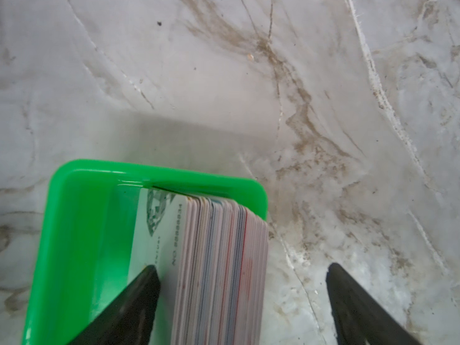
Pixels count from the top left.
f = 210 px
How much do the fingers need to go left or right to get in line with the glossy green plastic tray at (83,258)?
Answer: Left by 0.094 m
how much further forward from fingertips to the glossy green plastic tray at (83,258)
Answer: 0.021 m
